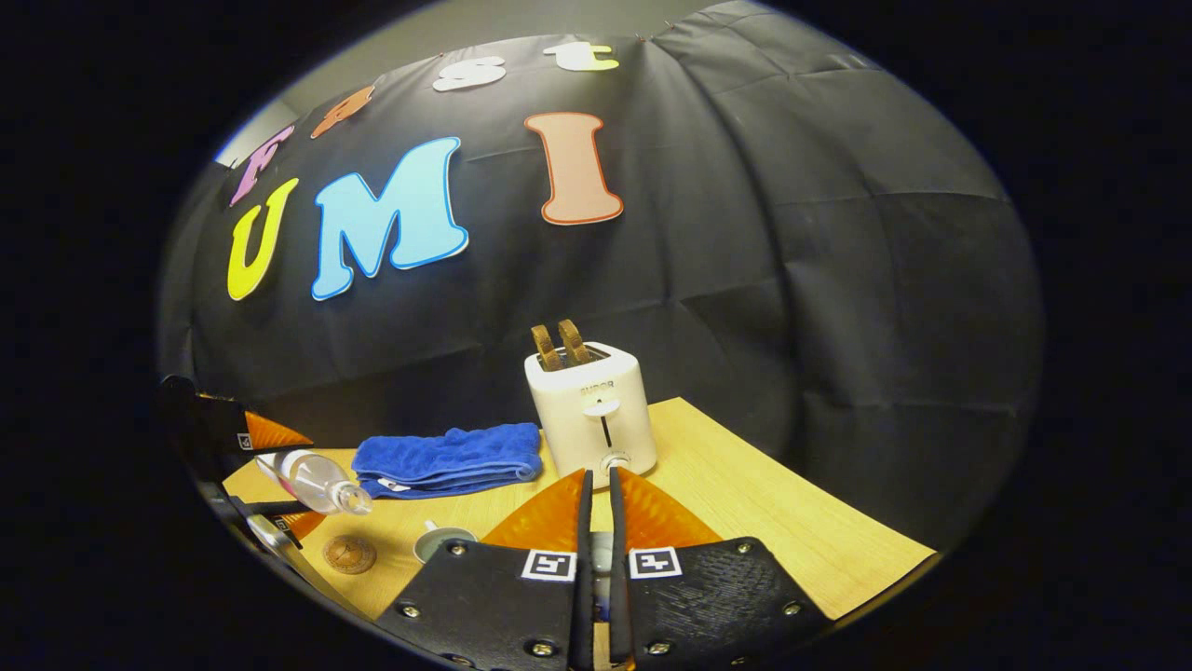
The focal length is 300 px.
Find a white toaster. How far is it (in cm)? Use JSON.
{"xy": [589, 397], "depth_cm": 29.1}
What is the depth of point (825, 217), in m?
0.326
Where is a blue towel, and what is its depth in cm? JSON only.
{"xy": [466, 462], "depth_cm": 36.1}
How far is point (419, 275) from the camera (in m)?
0.431
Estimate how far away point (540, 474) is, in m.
0.369
